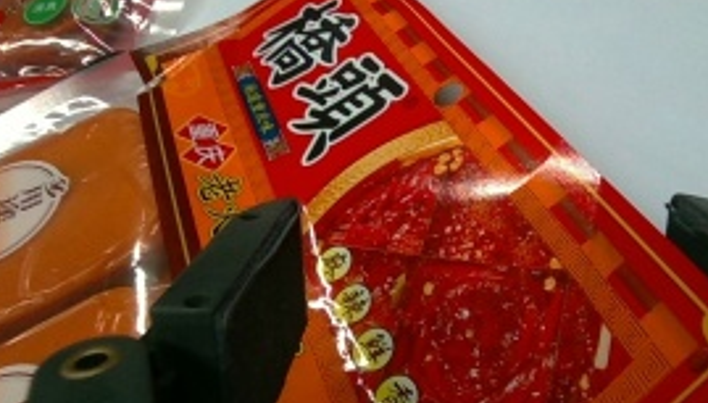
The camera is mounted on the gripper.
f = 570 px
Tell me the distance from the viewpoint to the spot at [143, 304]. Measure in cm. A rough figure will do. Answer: 13 cm
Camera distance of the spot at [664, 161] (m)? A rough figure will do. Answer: 0.13 m
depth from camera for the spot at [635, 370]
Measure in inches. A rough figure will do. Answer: 3 in
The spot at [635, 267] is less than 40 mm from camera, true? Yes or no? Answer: no
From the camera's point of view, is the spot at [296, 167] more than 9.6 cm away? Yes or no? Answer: yes
